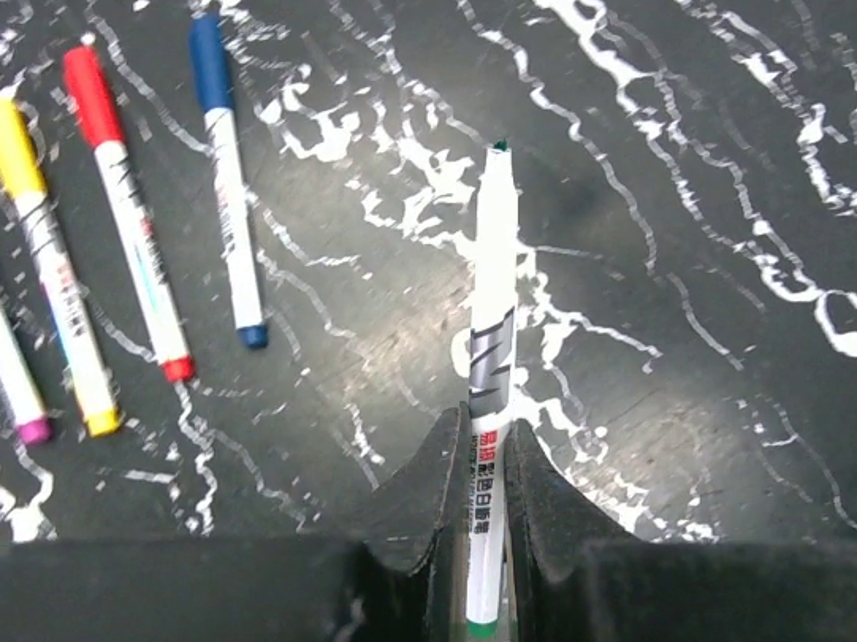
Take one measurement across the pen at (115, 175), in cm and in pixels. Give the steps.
Real span ~ 14.3 cm
Edges: (75, 48), (181, 380)
Span in pixels = sqrt((181 - 75)**2 + (380 - 48)**2) = 349 px
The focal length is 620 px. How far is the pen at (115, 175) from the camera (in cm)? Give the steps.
Distance = focal length * real span / span in pixels = 620 * 14.3 / 349 = 25.4 cm
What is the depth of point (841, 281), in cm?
29.0
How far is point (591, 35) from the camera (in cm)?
29.0
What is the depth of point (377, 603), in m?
0.05
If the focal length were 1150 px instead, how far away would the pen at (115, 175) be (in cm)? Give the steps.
Distance = focal length * real span / span in pixels = 1150 * 14.3 / 349 = 47.1 cm
